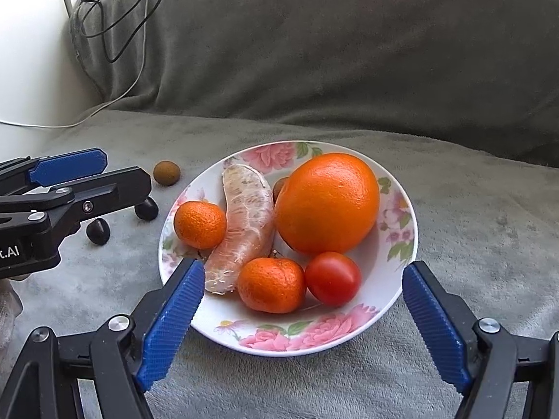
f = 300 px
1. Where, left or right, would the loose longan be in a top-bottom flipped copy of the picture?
Left
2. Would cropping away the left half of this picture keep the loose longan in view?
No
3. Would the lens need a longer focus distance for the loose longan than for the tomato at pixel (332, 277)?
Yes
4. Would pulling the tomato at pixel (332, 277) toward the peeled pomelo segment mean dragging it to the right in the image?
No
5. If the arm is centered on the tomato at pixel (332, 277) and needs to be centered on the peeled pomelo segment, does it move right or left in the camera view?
Left
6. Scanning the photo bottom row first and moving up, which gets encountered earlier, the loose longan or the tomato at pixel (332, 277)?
The tomato
